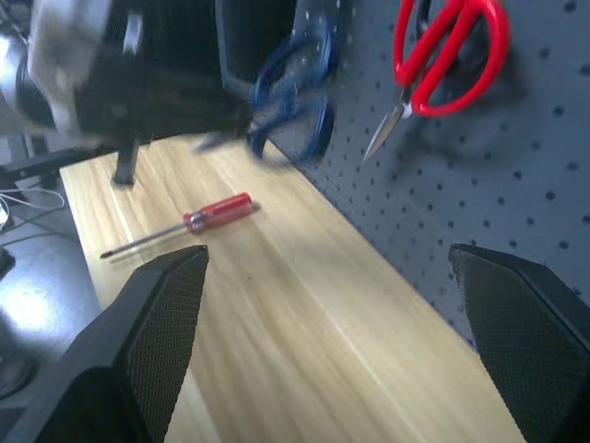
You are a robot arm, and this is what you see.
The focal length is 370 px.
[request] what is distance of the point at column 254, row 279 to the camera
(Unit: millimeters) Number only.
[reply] 382
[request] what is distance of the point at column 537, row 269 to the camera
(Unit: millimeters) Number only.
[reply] 76
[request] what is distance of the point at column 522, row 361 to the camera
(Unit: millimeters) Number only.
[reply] 73
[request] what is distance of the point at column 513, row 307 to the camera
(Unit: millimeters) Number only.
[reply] 75
